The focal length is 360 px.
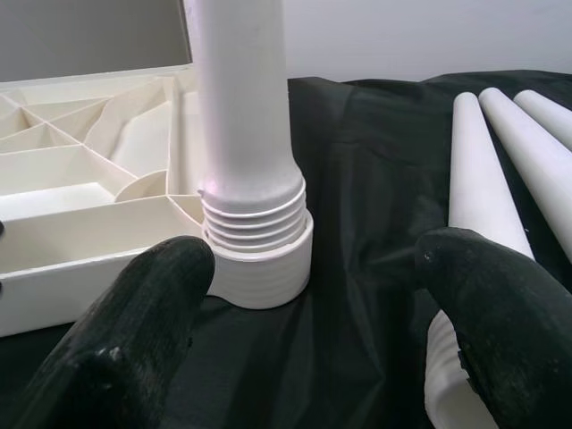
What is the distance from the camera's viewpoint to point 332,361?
0.468 ft

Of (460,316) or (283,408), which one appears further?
(283,408)

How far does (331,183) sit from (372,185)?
29 millimetres

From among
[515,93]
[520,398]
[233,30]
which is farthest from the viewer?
[515,93]

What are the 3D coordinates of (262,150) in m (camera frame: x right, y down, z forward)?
(-0.010, -0.023, 0.138)

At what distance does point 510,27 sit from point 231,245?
49.6 cm

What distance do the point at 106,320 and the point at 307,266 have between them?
11.8cm

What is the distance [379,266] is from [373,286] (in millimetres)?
15

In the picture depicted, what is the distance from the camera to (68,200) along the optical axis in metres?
0.229

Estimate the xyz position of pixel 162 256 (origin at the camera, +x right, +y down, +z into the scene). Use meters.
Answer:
(-0.028, 0.010, 0.079)

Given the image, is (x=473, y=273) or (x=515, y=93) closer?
(x=473, y=273)

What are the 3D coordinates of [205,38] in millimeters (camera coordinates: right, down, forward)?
(-28, -57, 120)

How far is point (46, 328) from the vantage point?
161 millimetres

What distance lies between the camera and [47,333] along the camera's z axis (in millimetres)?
159

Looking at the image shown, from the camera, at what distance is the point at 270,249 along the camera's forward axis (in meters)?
0.153

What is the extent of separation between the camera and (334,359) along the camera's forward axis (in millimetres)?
143

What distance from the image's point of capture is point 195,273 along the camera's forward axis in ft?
0.275

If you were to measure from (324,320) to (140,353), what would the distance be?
0.110 m

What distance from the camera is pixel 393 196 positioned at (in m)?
0.240

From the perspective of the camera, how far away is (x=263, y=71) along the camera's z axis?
0.411 feet

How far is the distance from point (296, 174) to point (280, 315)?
6.4 cm

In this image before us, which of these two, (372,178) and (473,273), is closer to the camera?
(473,273)

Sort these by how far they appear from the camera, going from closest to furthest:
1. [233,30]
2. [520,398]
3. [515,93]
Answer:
[520,398]
[233,30]
[515,93]
